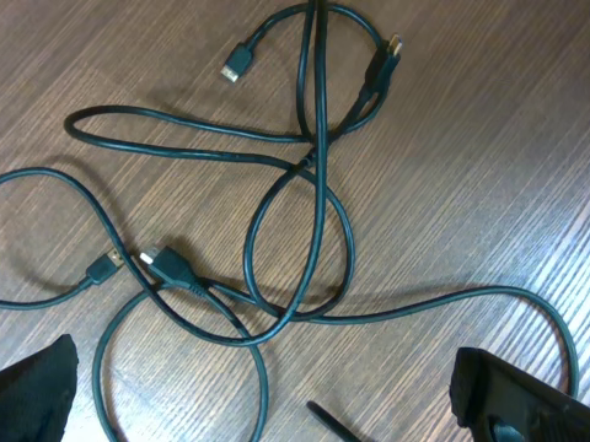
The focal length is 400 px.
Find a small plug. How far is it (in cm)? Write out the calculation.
Position in the image: (240, 60)
Edge pixels: (227, 78), (247, 48)
Apparent size = sqrt((247 - 227)^2 + (78 - 48)^2) = 36 px
Real size: about 2.7 cm
Depth = focal length * real size / apparent size = 400 * 2.7 / 36 = 30.0 cm
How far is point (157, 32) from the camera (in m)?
0.319
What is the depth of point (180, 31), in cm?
31.7
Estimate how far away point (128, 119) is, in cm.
31.0
